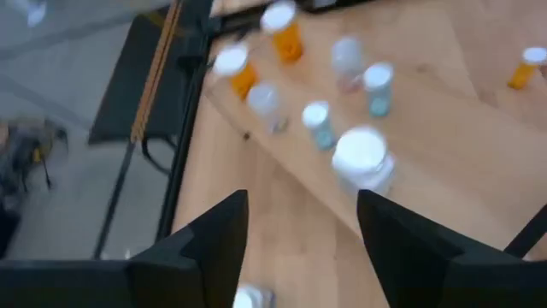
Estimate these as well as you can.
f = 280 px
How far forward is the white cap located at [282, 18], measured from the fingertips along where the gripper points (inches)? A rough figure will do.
12 in

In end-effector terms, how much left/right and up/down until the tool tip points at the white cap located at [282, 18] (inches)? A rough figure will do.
left by 0 in / up by 4 in

